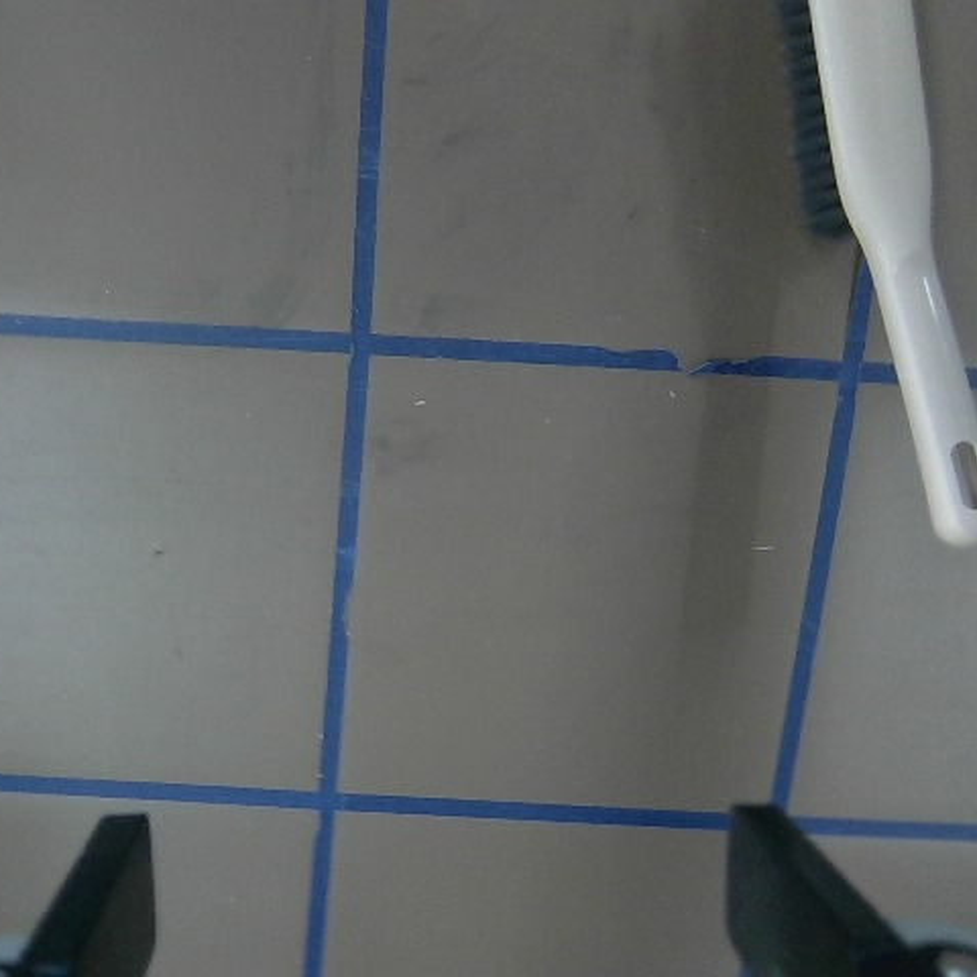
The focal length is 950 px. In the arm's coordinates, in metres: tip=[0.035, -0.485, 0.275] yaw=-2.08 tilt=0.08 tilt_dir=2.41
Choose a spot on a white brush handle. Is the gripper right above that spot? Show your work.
White brush handle: at (870, 66)
Spot straight below the gripper: (405, 510)
Gap right in the image ≈ 0.166 m
Gap up in the image ≈ 0.172 m
Image right, in the arm's axes = (cos(yaw), sin(yaw)) = (cos(-2.08), sin(-2.08)) = (-0.487, -0.873)
Image up, in the arm's axes = (-sin(yaw), cos(yaw)) = (0.873, -0.487)
Move = gap right × image right + gap up × image up = 0.166 × (-0.487, -0.873) + 0.172 × (0.873, -0.487) = (0.069, -0.229) m
New position = tip + move = (0.035, -0.485) + (0.069, -0.229) = (0.104, -0.714) m
Length of the move = √(0.069² + (-0.229)²) = 0.239 m
Lined up (within 0.02 m)? 0.239 ≥ 0.02, so no
